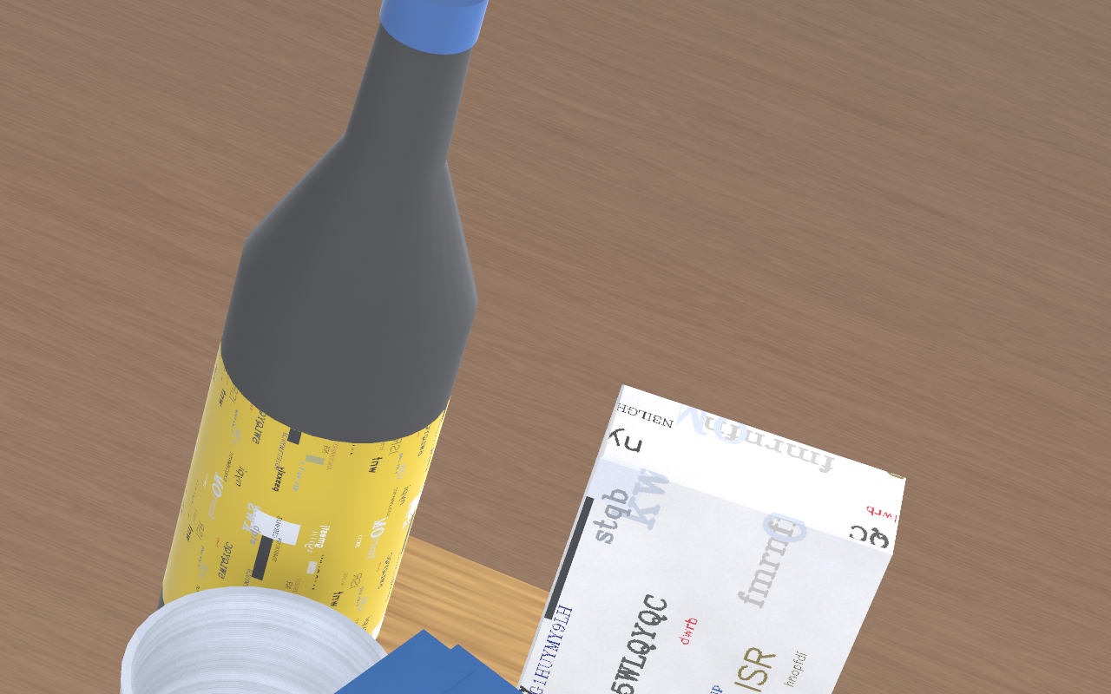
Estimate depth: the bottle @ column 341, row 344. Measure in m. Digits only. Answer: 1.0
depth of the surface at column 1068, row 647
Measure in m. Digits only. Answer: 2.5
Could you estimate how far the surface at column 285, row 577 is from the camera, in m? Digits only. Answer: 1.0
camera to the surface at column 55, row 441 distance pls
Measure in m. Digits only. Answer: 2.4
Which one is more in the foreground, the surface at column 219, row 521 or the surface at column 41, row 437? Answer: surface at column 219, row 521
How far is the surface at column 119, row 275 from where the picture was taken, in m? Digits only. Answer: 2.6
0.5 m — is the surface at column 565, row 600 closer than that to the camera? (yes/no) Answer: no
